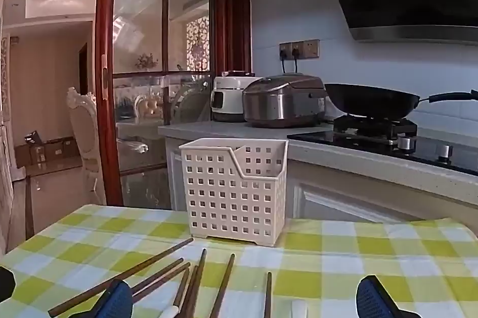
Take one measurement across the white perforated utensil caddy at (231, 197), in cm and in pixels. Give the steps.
Physical size ≈ 16.2 cm
Edge pixels: (230, 238), (233, 139)
Size in the image = √((233 - 230)² + (238 - 139)²) = 99 px
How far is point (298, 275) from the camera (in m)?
0.39
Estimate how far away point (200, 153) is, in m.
0.44
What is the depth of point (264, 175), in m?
0.50
